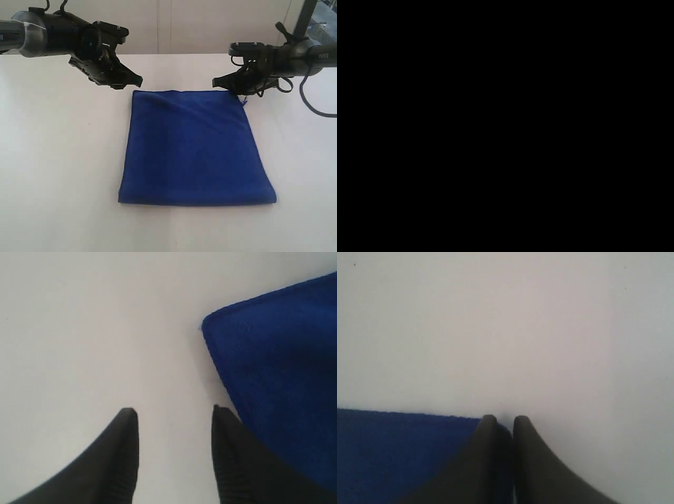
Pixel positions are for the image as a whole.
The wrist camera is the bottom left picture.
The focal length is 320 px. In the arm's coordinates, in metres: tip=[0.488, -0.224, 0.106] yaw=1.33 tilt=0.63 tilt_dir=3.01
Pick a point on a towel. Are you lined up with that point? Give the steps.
Towel: at (307, 366)
Going straight down, the gripper lands at: (183, 431)
Offset right in the image: about 0.076 m
Offset up in the image: about 0.038 m
Image right, in the arm's axes = (cos(yaw), sin(yaw)) = (cos(1.33), sin(1.33)) = (0.238, 0.971)
Image up, in the arm's axes = (-sin(yaw), cos(yaw)) = (-0.971, 0.238)
Move = offset right * image right + offset up * image up = 0.076 * (0.238, 0.971) + 0.038 * (-0.971, 0.238) = (-0.019, 0.083) m
Target = tip + move = (0.488, -0.224) + (-0.019, 0.083) = (0.469, -0.141) m
Distance to move = sqrt((-0.019)^2 + 0.083^2) = 0.085 m
Lined up (within 0.02 m)? 0.085 >= 0.02, so no
